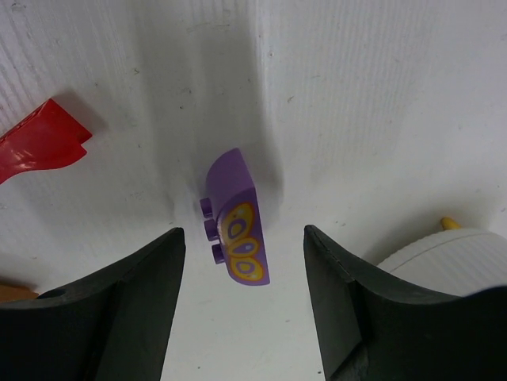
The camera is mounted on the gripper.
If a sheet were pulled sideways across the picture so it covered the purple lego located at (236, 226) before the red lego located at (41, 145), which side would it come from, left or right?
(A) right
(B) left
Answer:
A
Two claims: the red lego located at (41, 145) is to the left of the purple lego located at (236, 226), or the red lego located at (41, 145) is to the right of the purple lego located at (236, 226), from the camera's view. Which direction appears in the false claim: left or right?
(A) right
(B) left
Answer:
A
